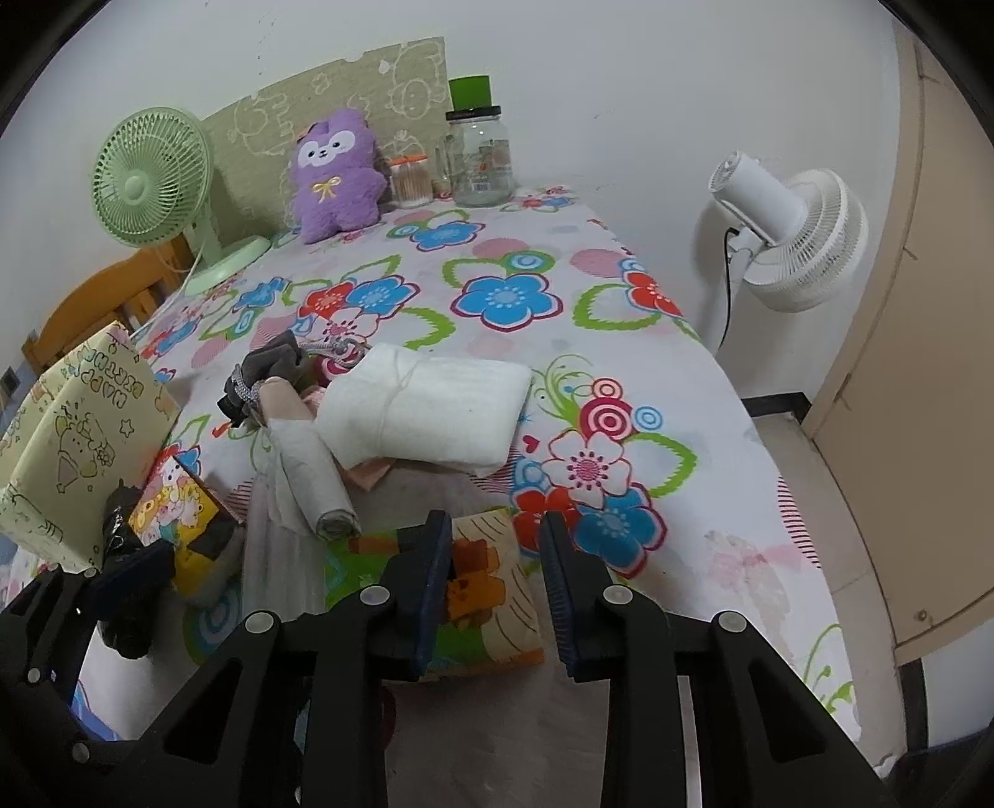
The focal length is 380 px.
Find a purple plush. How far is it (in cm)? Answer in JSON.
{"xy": [340, 186], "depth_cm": 41.2}
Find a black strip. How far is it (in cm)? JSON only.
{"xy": [781, 402], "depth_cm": 100.5}
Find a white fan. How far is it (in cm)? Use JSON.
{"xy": [799, 245], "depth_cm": 39.0}
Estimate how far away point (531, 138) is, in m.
0.486
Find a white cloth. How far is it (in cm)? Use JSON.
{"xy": [409, 405], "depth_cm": 16.3}
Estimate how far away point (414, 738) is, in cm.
9.8
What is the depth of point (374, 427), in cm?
15.9
